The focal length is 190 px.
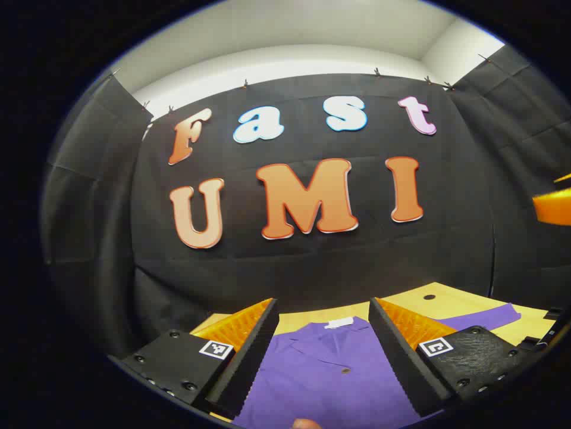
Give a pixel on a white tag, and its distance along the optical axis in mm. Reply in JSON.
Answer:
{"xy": [339, 323], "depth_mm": 595}

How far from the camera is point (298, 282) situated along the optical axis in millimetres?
774

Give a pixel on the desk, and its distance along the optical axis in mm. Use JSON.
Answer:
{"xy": [458, 303], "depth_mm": 407}

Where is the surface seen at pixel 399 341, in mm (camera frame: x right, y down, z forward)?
(57, 79, 66)

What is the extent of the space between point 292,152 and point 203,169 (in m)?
0.434

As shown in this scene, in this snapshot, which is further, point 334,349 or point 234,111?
point 234,111

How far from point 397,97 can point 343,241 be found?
951 millimetres

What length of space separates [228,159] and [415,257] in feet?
3.299

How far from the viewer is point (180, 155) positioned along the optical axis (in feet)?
2.888

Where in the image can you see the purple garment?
(328,375)

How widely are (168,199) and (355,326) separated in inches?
42.00

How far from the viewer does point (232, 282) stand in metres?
0.808

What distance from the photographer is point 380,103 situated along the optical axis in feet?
2.451

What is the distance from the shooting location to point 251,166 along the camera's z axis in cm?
80.9

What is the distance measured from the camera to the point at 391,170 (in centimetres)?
71.7

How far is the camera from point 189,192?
845mm

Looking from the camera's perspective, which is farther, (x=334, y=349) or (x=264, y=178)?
(x=264, y=178)

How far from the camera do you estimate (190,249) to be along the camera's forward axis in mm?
831

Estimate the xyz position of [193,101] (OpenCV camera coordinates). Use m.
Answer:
(-0.650, -0.815, 0.923)
